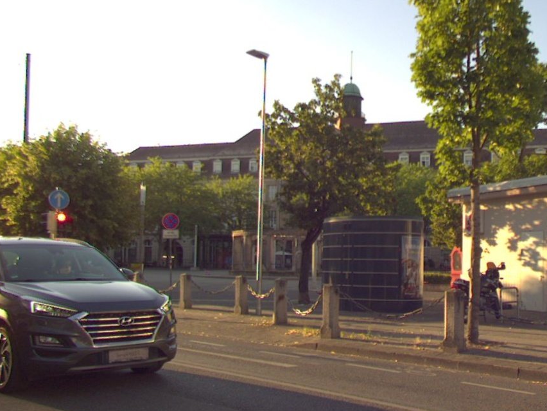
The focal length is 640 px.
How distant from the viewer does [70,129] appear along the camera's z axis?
3128cm

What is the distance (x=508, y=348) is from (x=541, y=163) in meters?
19.8

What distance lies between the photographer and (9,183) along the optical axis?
30.7 meters

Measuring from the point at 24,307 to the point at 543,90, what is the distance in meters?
9.13

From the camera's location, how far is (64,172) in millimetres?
28510

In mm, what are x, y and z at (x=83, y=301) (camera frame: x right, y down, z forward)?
(-1924, 965, 6784)

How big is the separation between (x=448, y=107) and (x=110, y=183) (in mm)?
22651

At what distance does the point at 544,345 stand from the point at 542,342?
1.66 feet

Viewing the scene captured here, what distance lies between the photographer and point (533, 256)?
1897 centimetres

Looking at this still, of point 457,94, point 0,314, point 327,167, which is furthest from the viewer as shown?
point 327,167

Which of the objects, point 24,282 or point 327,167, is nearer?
point 24,282

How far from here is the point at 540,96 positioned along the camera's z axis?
37.6 ft

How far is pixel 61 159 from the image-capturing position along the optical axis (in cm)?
3140

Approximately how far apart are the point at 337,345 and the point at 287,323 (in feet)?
11.8

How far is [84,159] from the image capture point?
99.1 feet

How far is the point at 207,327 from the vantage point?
1555 cm

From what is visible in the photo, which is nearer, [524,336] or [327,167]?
[524,336]

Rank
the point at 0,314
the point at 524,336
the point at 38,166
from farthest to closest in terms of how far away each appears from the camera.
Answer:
the point at 38,166, the point at 524,336, the point at 0,314

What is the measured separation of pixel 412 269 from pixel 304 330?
17.0 feet

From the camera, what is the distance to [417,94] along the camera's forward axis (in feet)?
36.0

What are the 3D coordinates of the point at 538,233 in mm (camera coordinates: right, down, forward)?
(8103, 838, 18829)

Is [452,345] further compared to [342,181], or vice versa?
[342,181]

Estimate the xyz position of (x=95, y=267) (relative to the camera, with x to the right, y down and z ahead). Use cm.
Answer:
(-231, 80, 876)
